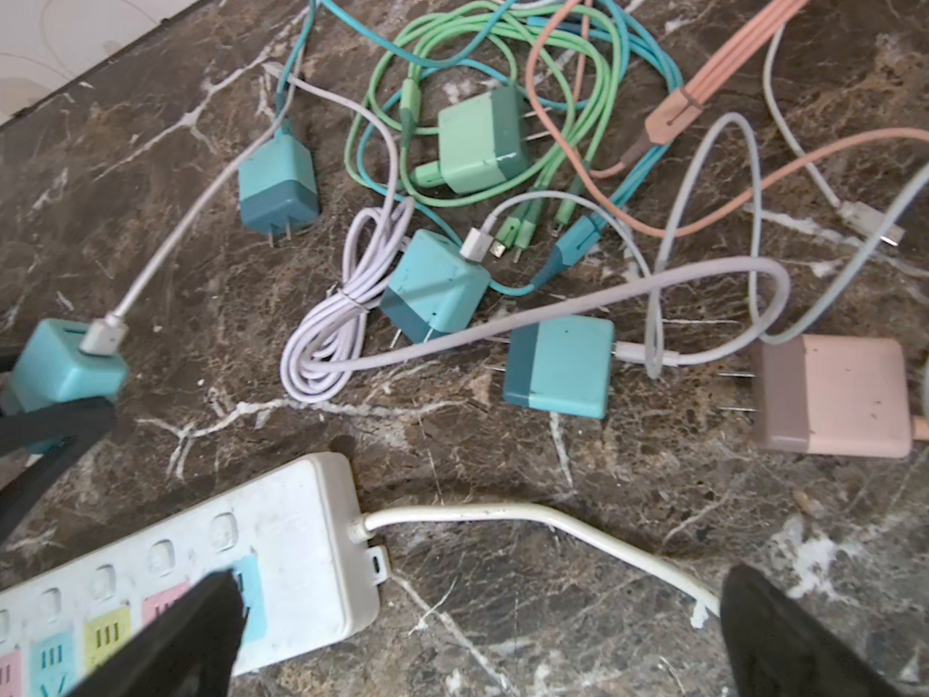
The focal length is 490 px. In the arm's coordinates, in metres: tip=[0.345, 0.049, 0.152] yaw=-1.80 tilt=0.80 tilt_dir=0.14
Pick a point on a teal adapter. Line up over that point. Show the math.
Teal adapter: at (562, 350)
Spot straight below the gripper: (583, 514)
Error right in the image ≈ -0.001 m
Error up in the image ≈ 0.066 m
Image right, in the arm's axes = (cos(yaw), sin(yaw)) = (cos(-1.80), sin(-1.80)) = (-0.227, -0.974)
Image up, in the arm's axes = (-sin(yaw), cos(yaw)) = (0.974, -0.227)
Move = error right × image right + error up × image up = -0.001 × (-0.227, -0.974) + 0.066 × (0.974, -0.227) = (0.065, -0.014) m
Target = tip + move = (0.345, 0.049) + (0.065, -0.014) = (0.410, 0.035) m
Distance to move = √(0.065² + (-0.014)²) = 0.066 m
Lined up before moving (within 0.02 m)? 0.066 ≥ 0.02, so no
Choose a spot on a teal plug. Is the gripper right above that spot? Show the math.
Teal plug: at (279, 204)
Spot straight below the gripper: (583, 514)
Error right in the image ≈ -0.163 m
Error up in the image ≈ 0.158 m
Image right, in the arm's axes = (cos(yaw), sin(yaw)) = (cos(-1.80), sin(-1.80)) = (-0.227, -0.974)
Image up, in the arm's axes = (-sin(yaw), cos(yaw)) = (0.974, -0.227)
Move = error right × image right + error up × image up = -0.163 × (-0.227, -0.974) + 0.158 × (0.974, -0.227) = (0.191, 0.123) m
Target = tip + move = (0.345, 0.049) + (0.191, 0.123) = (0.536, 0.172) m
Distance to move = √(0.191² + 0.123²) = 0.227 m
Lined up (within 0.02 m)? 0.227 ≥ 0.02, so no
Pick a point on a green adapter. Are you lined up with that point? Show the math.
Green adapter: at (484, 156)
Spot straight below the gripper: (583, 514)
Error right in the image ≈ -0.036 m
Error up in the image ≈ 0.161 m
Image right, in the arm's axes = (cos(yaw), sin(yaw)) = (cos(-1.80), sin(-1.80)) = (-0.227, -0.974)
Image up, in the arm's axes = (-sin(yaw), cos(yaw)) = (0.974, -0.227)
Move = error right × image right + error up × image up = -0.036 × (-0.227, -0.974) + 0.161 × (0.974, -0.227) = (0.165, -0.001) m
Target = tip + move = (0.345, 0.049) + (0.165, -0.001) = (0.510, 0.048) m
Distance to move = √(0.165² + (-0.001)²) = 0.165 m
Lined up (within 0.02 m)? 0.165 ≥ 0.02, so no
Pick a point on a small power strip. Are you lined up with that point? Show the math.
Small power strip: at (6, 655)
Spot straight below the gripper: (583, 514)
Error right in the image ≈ -0.321 m
Error up in the image ≈ -0.076 m
Image right, in the arm's axes = (cos(yaw), sin(yaw)) = (cos(-1.80), sin(-1.80)) = (-0.227, -0.974)
Image up, in the arm's axes = (-sin(yaw), cos(yaw)) = (0.974, -0.227)
Move = error right × image right + error up × image up = -0.321 × (-0.227, -0.974) + (-0.076) × (0.974, -0.227) = (-0.001, 0.330) m
Target = tip + move = (0.345, 0.049) + (-0.001, 0.330) = (0.344, 0.379) m
Distance to move = √((-0.001)² + 0.330²) = 0.330 m
Lined up (within 0.02 m)? 0.330 ≥ 0.02, so no
